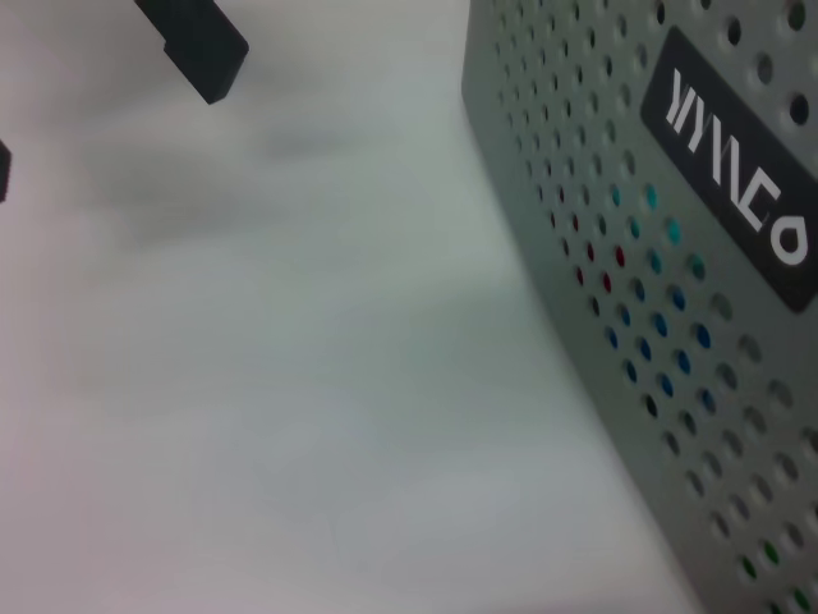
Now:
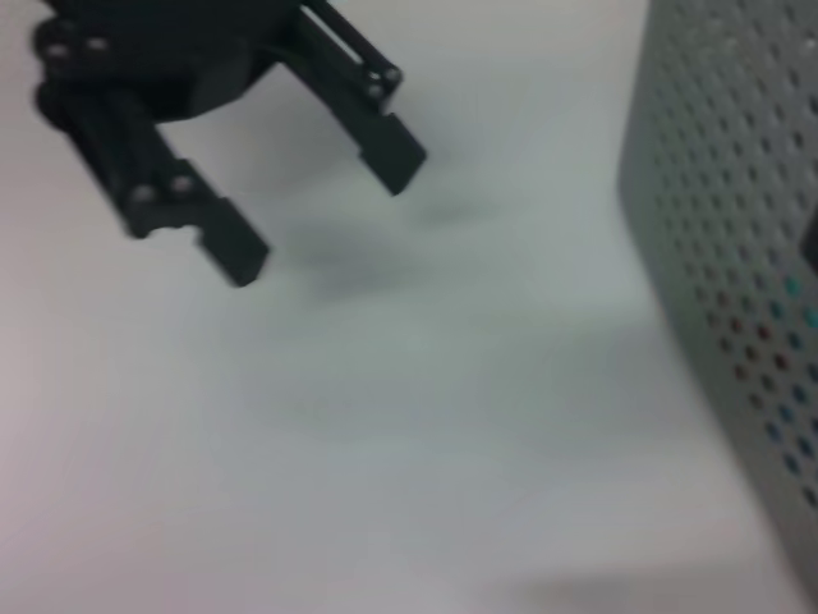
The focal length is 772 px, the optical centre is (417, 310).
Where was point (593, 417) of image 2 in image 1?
[431, 336]
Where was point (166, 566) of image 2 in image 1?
out of view
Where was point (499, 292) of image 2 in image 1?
[329, 203]
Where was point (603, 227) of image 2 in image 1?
[447, 133]
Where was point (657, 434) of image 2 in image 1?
[499, 351]
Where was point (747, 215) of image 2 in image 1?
[586, 88]
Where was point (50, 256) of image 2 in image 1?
out of view
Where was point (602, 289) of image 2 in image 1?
[444, 199]
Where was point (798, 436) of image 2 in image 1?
[641, 335]
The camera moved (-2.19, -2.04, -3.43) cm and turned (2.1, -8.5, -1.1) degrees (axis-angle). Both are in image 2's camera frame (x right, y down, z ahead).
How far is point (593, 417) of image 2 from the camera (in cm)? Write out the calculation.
Match in image 1: (431, 336)
Lens distortion: small
Without the rotation = (431, 336) rotated by (-2.1, 8.5, 1.1) degrees = (546, 366)
Shift in y = 366 - 417 = -51 px
Pixels from centre = 366 - 310 = 56 px
Depth = (focal length · move down - pixels from centre · move ahead) / shift = (772 · (-2.04) - 56 · (-3.43)) / (-51) = (-1574.88 - (-192.08)) / (-51) = -1382.8 / (-51) = 27.1 cm
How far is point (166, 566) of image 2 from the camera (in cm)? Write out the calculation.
Match in image 1: out of view, so can't triangulate
Depth by eye ≈ 24.9 cm
